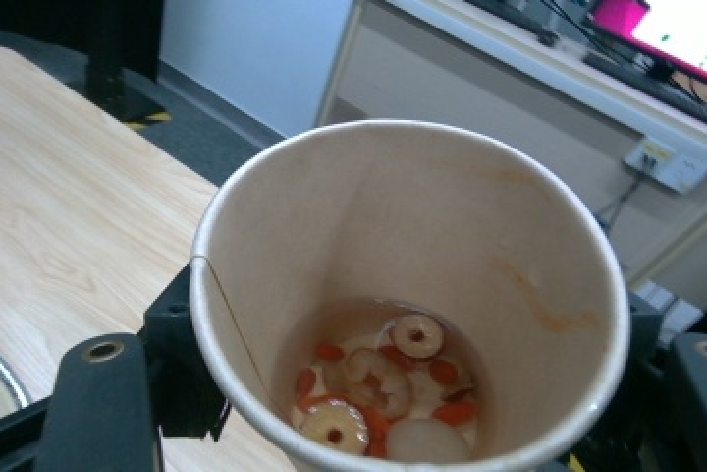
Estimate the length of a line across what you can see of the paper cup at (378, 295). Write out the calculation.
Actual size ~ 7.0 cm
Edge pixels: (191, 295), (625, 295)
Size in the image = 625 - 191 = 434 px
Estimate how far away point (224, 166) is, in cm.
154.1
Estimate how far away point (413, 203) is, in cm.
11.6
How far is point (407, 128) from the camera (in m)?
0.099
